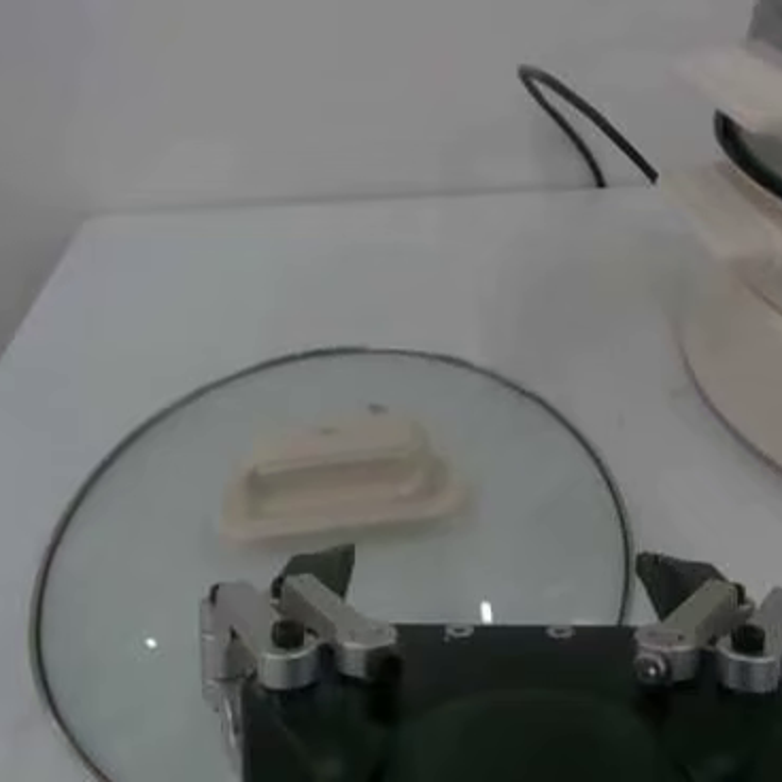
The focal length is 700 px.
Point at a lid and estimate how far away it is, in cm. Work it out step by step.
Position in the image: (521, 559)
Opposite edges: (32, 656), (578, 436)
Apparent size = √((578 - 32)² + (656 - 436)²) = 589 px
Physical size ≈ 29.1 cm
Depth = focal length × physical size / apparent size = 700 × 29.1 / 589 = 34.6 cm
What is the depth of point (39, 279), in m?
0.624
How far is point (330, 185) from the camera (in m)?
0.614
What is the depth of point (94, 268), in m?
0.539
